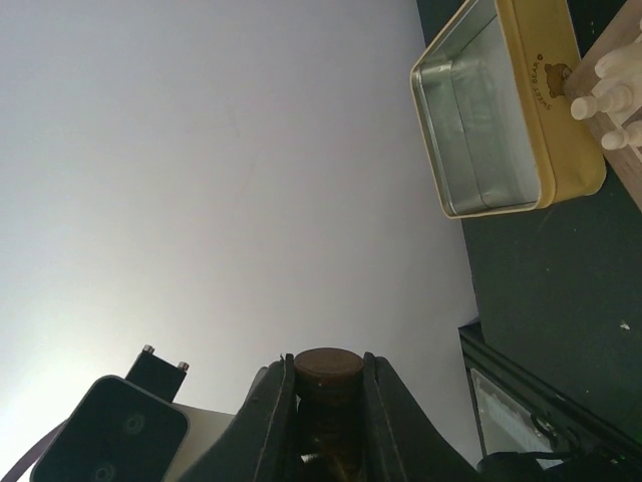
- distant one of the surface at (524, 209), the surface at (30, 421): the surface at (30, 421)
- depth at the surface at (410, 351): 650 mm
- the surface at (591, 262) or the surface at (163, 61) farther away: the surface at (163, 61)
- measured depth of the surface at (526, 83): 291 mm
- depth to the surface at (264, 40): 571 mm
- dist the surface at (524, 209) to the surface at (30, 421): 721 mm
